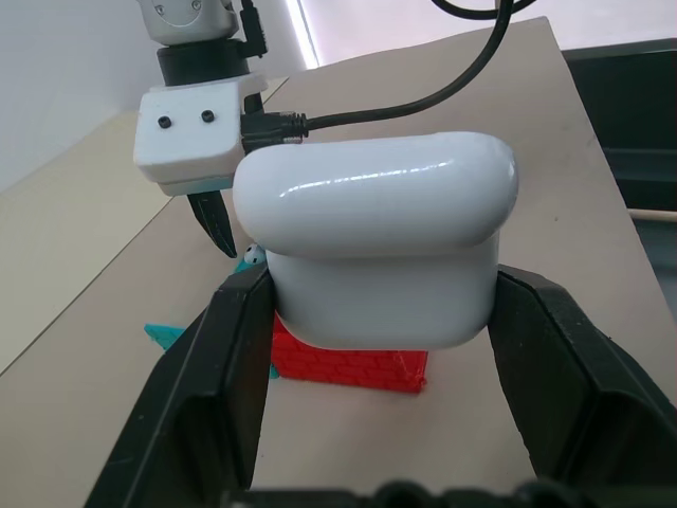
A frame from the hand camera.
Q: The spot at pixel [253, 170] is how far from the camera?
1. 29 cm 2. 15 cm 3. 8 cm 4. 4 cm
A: 3. 8 cm
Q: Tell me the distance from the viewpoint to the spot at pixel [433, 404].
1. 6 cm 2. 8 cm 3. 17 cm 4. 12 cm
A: 3. 17 cm
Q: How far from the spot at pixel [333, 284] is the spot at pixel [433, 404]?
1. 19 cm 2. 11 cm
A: 2. 11 cm
